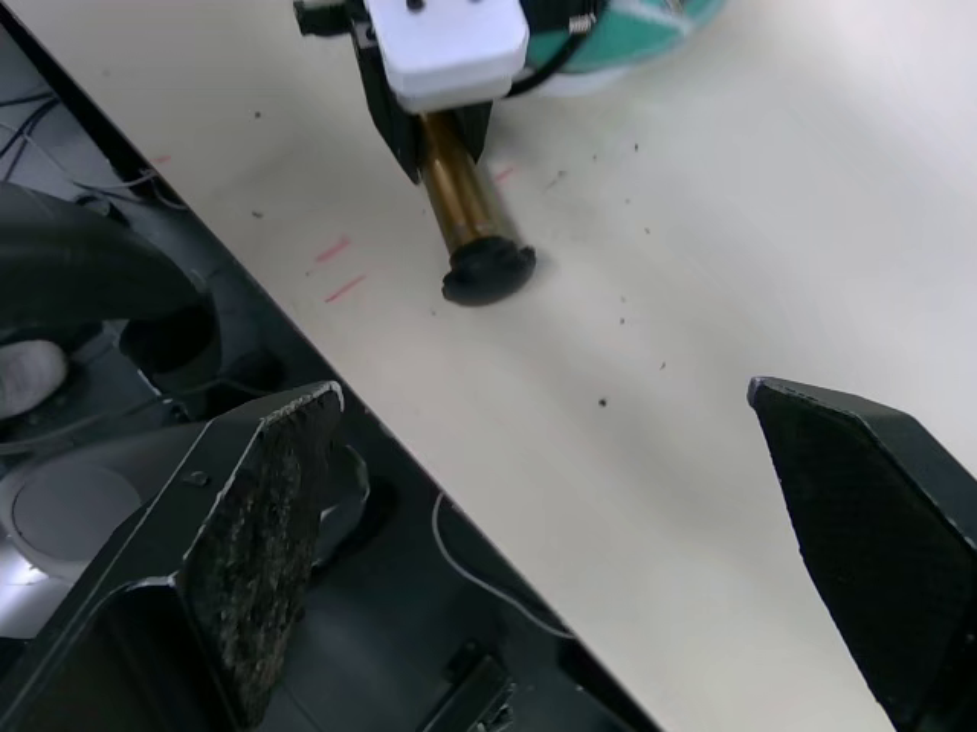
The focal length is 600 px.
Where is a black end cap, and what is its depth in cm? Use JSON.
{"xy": [490, 267], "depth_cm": 26.0}
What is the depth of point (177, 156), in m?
0.296
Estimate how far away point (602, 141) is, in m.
0.324
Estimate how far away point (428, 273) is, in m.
0.294
